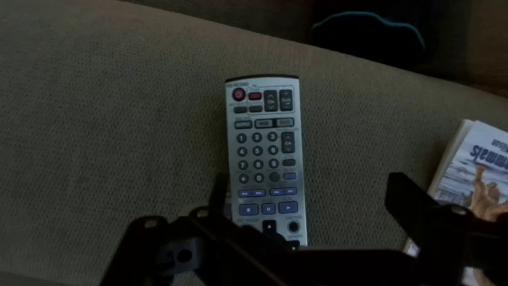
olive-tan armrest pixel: x=139, y=99
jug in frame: No
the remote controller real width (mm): 53
